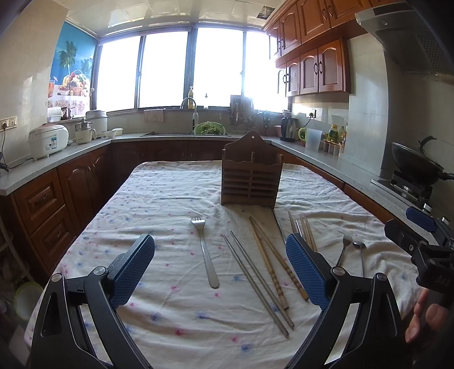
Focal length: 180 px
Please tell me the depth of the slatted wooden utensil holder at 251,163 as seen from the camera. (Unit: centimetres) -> 40.4 cm
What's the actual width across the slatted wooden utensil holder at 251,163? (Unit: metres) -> 0.145 m
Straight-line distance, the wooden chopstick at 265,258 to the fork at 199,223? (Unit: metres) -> 0.147 m
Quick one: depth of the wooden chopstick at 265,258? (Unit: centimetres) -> 27.0 cm
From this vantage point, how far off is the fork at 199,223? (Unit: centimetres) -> 34.5 cm
